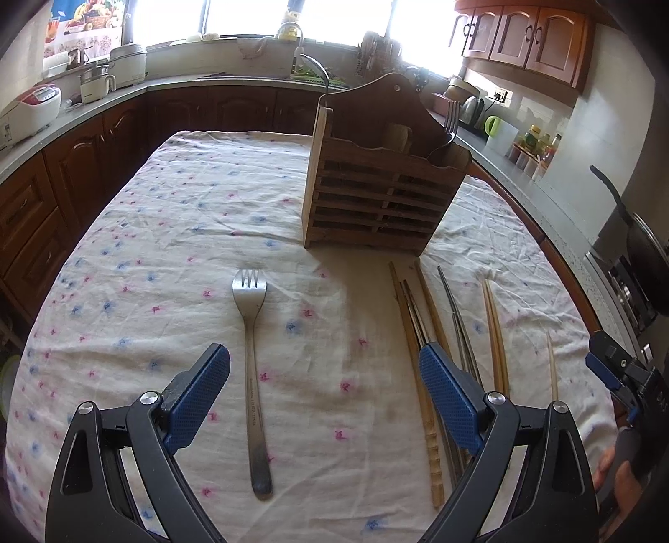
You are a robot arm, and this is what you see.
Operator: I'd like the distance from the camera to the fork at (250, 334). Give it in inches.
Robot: 7 inches
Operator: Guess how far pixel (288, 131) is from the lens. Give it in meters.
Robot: 1.12 meters
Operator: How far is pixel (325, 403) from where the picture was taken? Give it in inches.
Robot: 6 inches
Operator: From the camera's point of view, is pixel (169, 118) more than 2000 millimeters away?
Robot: no
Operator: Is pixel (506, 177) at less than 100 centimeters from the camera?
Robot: yes
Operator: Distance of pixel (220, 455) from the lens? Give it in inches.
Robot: 5 inches
